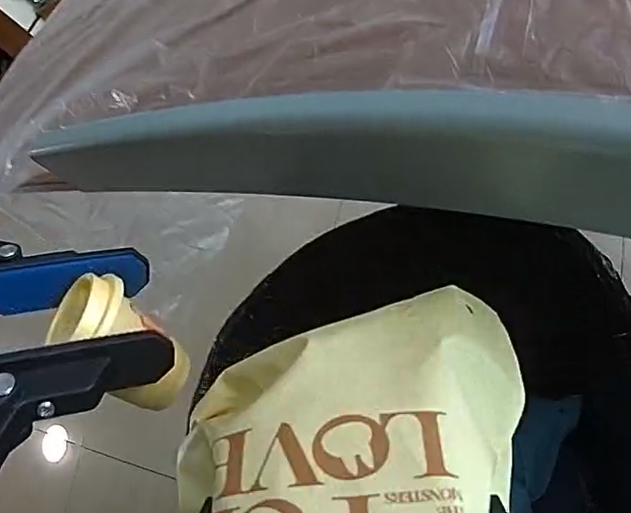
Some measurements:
point 438,169 camera depth = 15 cm
point 38,462 depth from viewpoint = 136 cm
point 532,313 depth estimate = 23 cm
Distance (point 202,169, point 38,462) = 149 cm
point 293,496 camera depth = 9 cm
point 60,5 observed depth = 42 cm
which farther point 202,169 vs point 51,452 = point 51,452
measured distance point 438,169 to point 51,452 = 152 cm
